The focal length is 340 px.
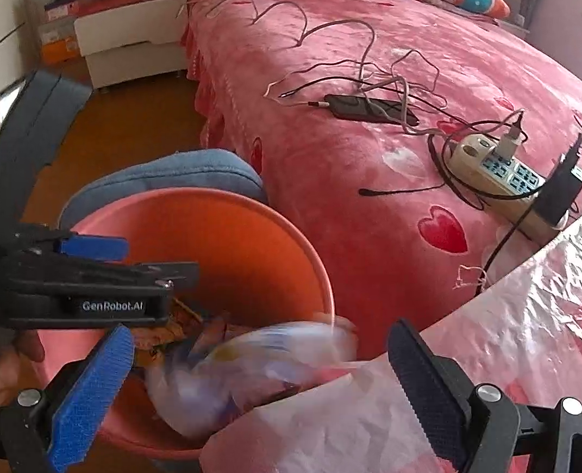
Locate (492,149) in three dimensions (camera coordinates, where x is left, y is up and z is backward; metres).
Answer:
(-0.262, 0.110, -0.367)

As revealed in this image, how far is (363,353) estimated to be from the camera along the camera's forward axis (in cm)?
25.7

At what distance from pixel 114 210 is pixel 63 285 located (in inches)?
6.29

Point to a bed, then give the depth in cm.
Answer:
(451,92), 54.5 cm

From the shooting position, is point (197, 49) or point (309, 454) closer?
point (309, 454)

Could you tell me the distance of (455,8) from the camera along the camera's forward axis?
4.475ft

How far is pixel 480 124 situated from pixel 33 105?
0.58 metres

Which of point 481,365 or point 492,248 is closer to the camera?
point 481,365

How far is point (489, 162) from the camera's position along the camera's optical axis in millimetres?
346

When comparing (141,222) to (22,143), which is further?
(141,222)

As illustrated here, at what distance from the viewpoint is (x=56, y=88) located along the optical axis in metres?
0.10

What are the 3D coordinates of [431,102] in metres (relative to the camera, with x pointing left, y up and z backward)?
(-0.242, 0.225, -0.502)

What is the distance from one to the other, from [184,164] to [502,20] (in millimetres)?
2292

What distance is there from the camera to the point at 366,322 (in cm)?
26.7

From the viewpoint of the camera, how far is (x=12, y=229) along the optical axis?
92 millimetres

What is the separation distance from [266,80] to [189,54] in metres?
0.82

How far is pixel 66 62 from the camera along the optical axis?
3.772 feet

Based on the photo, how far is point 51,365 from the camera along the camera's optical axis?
0.17 metres
